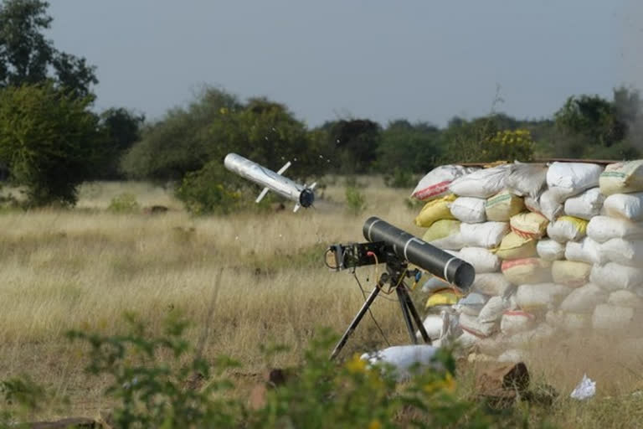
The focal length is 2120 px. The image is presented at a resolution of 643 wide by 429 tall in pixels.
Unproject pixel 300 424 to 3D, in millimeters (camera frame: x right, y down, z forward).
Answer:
(-59, 577, 5840)

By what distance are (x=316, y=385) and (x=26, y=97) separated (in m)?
42.8

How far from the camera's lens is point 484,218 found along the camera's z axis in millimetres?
15945

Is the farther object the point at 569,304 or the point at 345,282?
the point at 345,282

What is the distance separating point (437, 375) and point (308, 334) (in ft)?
35.1

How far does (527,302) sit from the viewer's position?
14.8m

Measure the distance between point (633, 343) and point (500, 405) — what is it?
278 cm

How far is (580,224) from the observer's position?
14281 millimetres

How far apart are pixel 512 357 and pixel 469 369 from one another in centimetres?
195

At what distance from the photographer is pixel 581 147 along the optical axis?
243 ft

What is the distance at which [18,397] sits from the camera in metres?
7.07

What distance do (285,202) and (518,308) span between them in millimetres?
29579

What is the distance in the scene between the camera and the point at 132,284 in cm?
2053

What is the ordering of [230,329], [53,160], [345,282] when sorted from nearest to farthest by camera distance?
[230,329], [345,282], [53,160]

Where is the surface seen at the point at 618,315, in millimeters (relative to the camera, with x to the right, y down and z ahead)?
(1931, 656, 13797)

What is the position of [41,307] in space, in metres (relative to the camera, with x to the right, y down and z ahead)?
(-2.31, 0.76, 17.52)

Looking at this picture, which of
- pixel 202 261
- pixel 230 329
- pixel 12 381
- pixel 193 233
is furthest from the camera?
pixel 193 233

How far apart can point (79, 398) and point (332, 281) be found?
769 cm

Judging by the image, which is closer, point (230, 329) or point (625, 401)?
point (625, 401)

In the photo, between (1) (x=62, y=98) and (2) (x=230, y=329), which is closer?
(2) (x=230, y=329)

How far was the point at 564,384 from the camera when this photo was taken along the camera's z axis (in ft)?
41.6

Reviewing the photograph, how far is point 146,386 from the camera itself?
696cm

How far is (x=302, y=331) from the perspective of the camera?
16.9m
